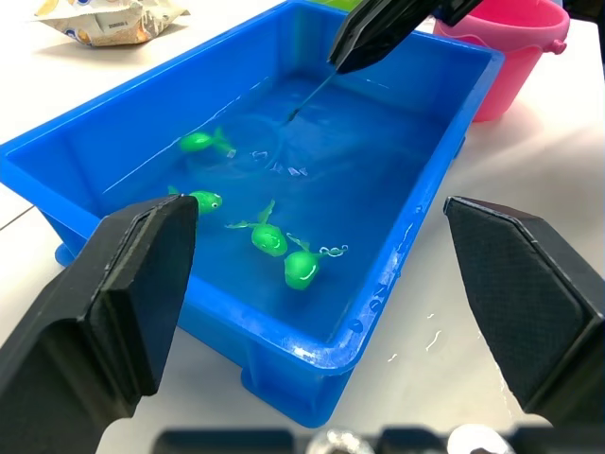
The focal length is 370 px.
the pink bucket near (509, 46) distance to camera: 30.9 cm
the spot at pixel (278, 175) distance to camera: 28.1 cm
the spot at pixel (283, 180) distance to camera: 27.8 cm
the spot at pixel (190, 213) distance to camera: 9.1 cm
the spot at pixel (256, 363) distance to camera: 15.5 cm
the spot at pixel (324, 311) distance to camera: 20.8 cm
